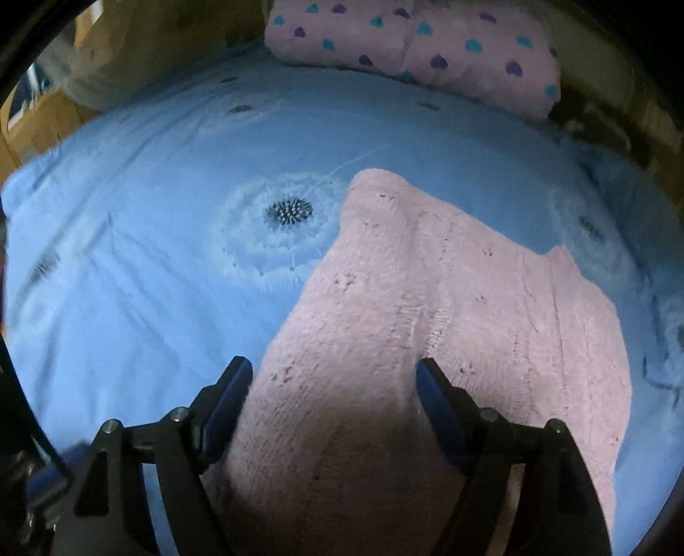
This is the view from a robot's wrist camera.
Operator: Estimate how far from the lens the spot at 453,164 is. Report lengths in inches. A rough figure will do.
Robot: 10 in
Operator: How far from the camera would you say the spot at 307,387 is in inches? A rough figure will do.
Robot: 4 in
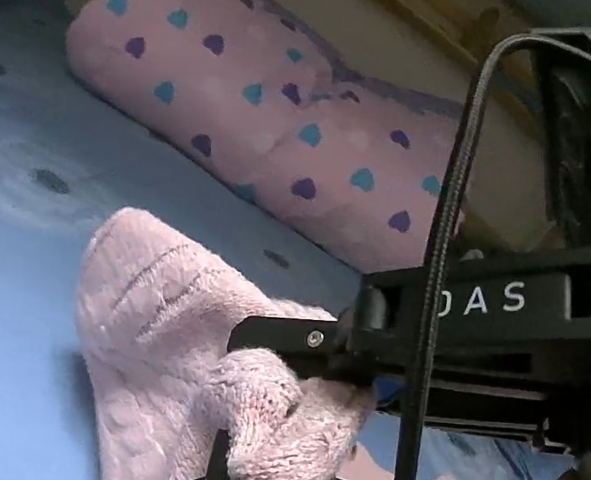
Operator: Estimate how far from the lens the spot at 251,235 is. Report lengths in inches. A rough figure will do.
Robot: 28 in
Operator: How far from the camera would you say the spot at 370,461 is in inches? A rough figure will do.
Robot: 15 in
